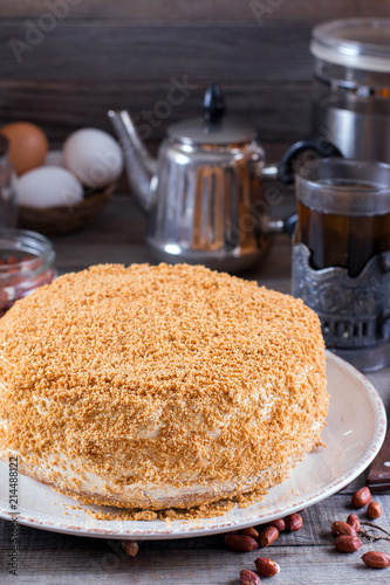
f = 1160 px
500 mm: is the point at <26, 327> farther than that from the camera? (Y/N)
Y
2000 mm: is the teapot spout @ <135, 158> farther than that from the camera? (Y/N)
N
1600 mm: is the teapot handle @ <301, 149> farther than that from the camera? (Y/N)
N
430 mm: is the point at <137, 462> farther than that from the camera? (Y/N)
Y
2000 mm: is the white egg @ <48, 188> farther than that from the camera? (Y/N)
N
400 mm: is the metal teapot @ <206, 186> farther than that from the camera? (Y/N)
Y
